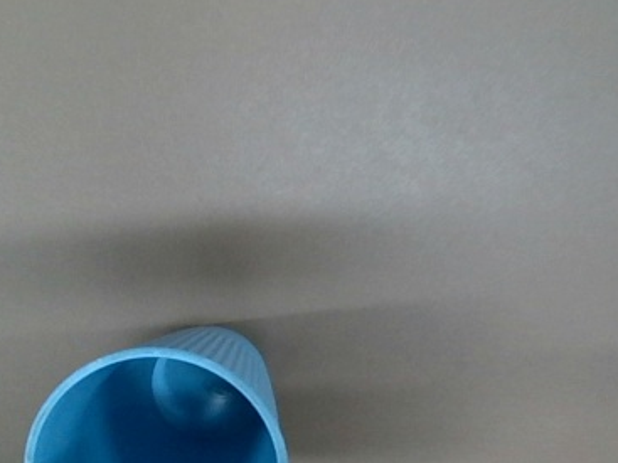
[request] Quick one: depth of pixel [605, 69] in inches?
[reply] ~11.6 inches.
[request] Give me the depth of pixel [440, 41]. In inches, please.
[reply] ~11.6 inches.
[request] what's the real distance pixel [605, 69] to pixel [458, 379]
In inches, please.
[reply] ~6.2 inches.
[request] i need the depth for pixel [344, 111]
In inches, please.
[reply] ~11.7 inches.
